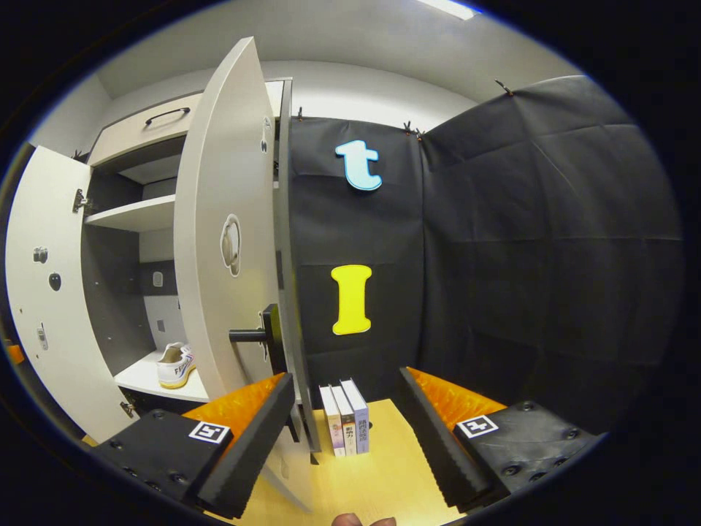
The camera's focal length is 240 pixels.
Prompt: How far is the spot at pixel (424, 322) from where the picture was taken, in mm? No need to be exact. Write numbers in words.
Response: one thousand one hundred ten millimetres

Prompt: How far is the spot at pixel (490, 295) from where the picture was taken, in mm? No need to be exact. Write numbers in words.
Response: seven hundred fifty-nine millimetres

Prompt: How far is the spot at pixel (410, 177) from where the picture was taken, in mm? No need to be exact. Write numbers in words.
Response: one thousand eighty-six millimetres

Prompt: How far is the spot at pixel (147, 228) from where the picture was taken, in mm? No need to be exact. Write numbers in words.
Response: four hundred ninety-six millimetres

